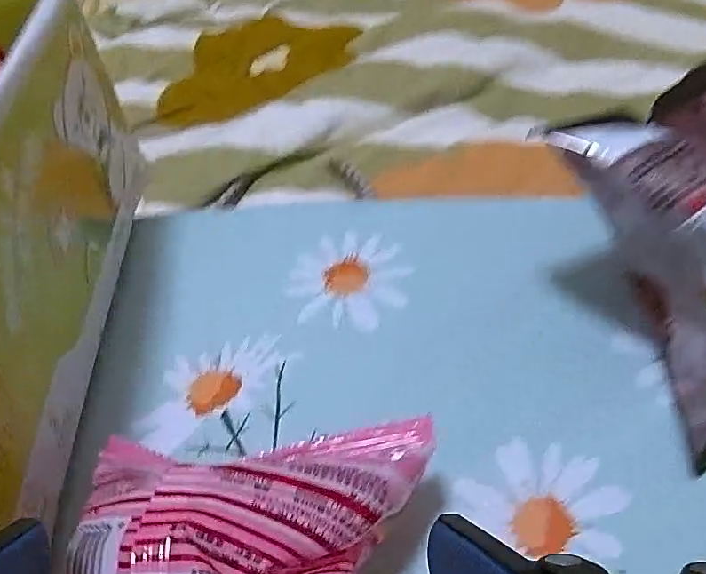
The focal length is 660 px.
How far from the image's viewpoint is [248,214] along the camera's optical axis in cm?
30.8

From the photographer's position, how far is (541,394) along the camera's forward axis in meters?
0.232

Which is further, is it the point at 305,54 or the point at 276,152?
the point at 305,54

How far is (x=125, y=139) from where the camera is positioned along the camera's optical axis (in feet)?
0.948

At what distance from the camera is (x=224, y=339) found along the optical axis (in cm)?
26.0

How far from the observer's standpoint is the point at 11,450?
17.1cm

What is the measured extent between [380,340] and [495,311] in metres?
0.047

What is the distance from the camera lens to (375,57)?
69.1 cm

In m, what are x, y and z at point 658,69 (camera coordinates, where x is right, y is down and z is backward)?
(0.356, -0.254, -0.676)

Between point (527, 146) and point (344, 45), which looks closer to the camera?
point (527, 146)

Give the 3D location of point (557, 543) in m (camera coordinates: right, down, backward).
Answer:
(0.068, 0.079, -0.194)

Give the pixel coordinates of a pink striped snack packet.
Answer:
(250, 538)

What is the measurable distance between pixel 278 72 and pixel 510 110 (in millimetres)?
259

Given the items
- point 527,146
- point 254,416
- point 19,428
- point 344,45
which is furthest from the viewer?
point 344,45

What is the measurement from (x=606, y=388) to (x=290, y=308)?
0.127 m

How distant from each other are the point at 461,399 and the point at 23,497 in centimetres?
15.2

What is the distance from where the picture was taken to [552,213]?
0.953 feet

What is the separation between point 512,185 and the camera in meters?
0.571
